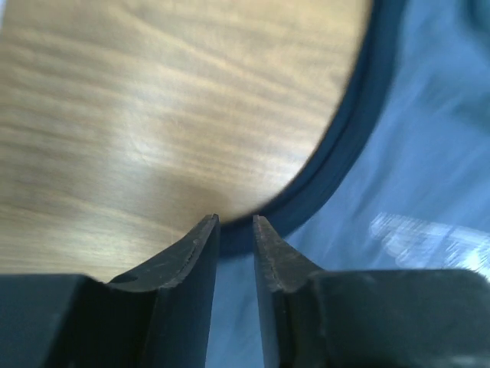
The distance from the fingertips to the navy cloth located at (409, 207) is 13cm.
